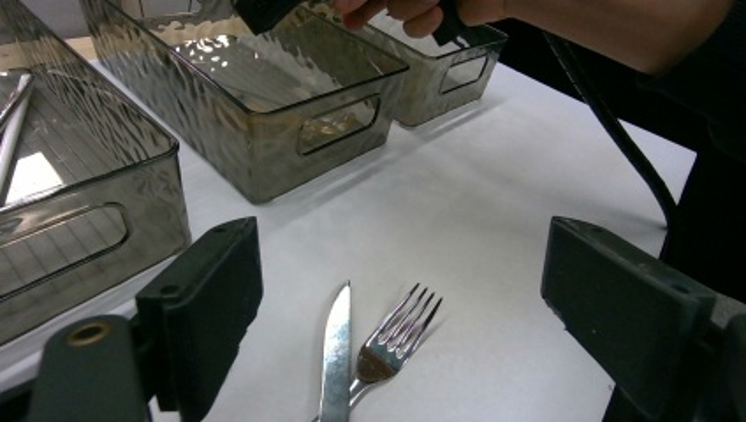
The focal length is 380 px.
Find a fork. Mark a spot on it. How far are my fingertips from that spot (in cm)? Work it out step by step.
Where the fingertips would meet: at (404, 236), depth ≈ 11.4 cm
Fork: at (393, 343), depth ≈ 21.8 cm
Forward = object depth - fingertip depth = 21.8 - 11.4 = 10.4 cm
Right of the fingertips ≈ 0.2 cm
Down from the fingertips ≈ 6.8 cm
Straight-line distance = √(forward² + right² + down²) = √(10.4² + 0.2² + 6.8²) = 12.4 cm
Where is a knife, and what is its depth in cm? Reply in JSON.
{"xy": [335, 378], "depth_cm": 19.7}
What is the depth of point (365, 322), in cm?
22.5
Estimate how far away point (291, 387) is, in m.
0.191
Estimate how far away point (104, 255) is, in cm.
19.0
